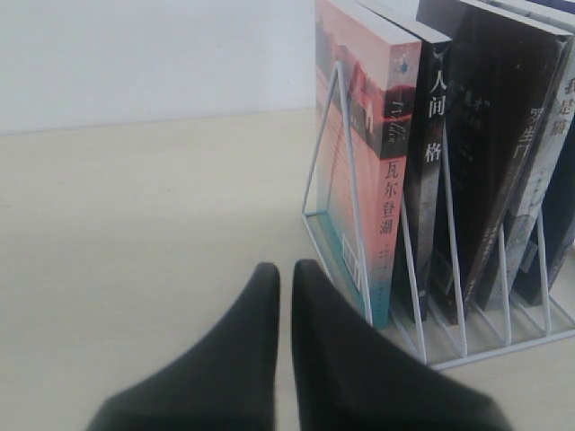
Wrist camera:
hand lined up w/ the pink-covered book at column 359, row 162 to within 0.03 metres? no
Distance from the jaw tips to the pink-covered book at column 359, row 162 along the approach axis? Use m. 0.193 metres
